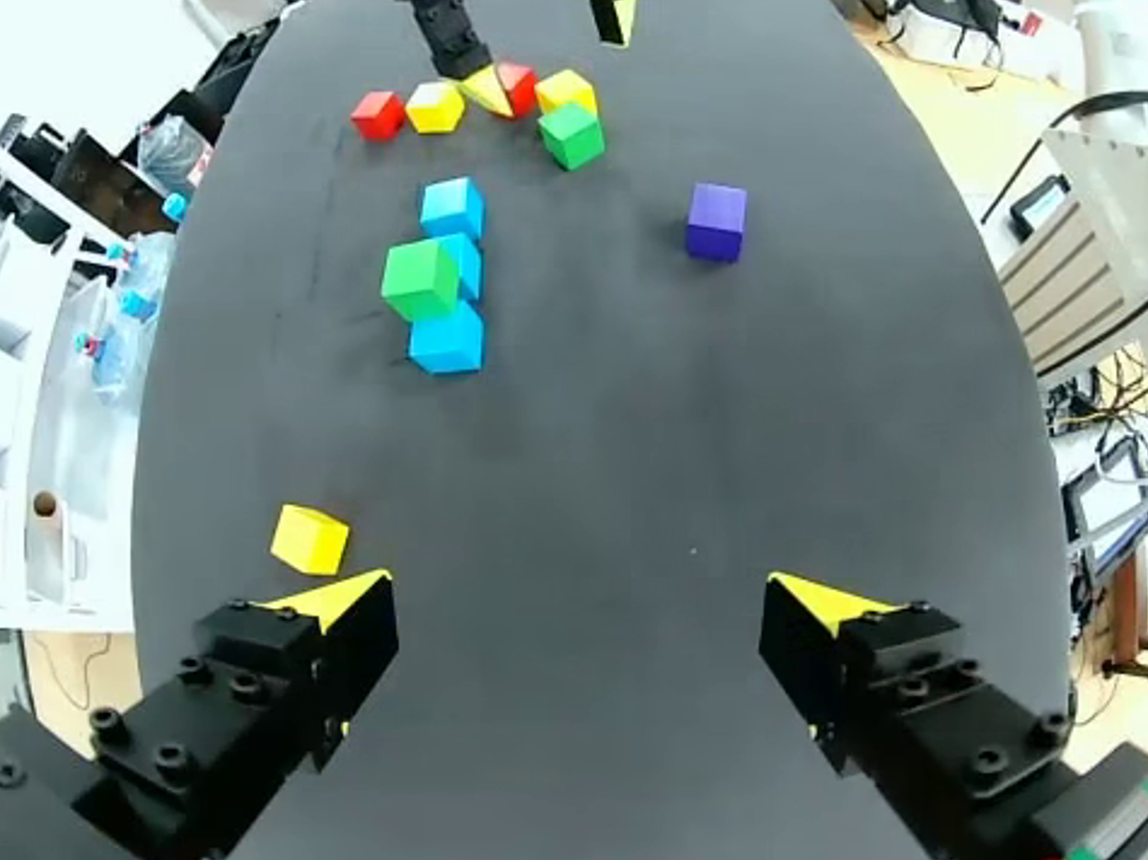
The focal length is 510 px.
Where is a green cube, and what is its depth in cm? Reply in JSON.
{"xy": [421, 269], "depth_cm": 23.9}
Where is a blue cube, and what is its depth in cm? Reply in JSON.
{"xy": [453, 204], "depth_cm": 28.5}
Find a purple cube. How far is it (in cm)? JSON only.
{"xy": [716, 221], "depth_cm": 25.1}
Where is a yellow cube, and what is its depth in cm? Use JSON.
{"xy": [308, 539], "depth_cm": 24.0}
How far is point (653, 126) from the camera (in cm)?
31.5
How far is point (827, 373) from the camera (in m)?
0.247
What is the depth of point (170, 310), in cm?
36.5
